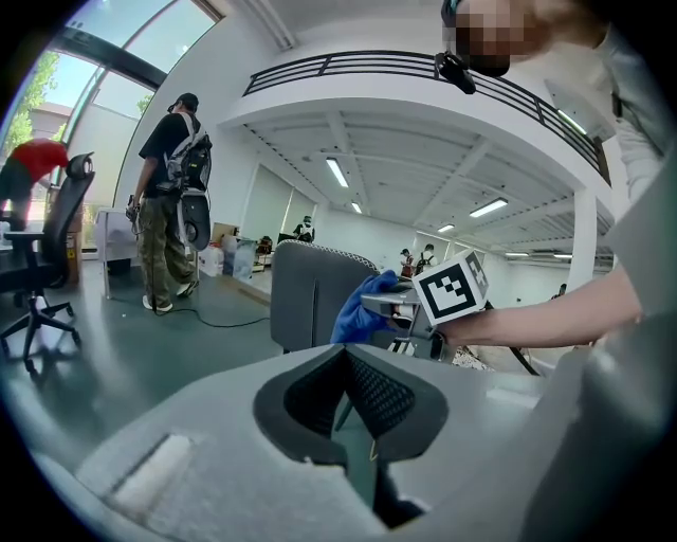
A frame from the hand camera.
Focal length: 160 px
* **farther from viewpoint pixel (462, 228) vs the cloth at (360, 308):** pixel (462, 228)
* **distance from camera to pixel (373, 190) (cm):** 411
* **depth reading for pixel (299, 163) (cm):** 349
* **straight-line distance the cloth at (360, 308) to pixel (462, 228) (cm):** 590
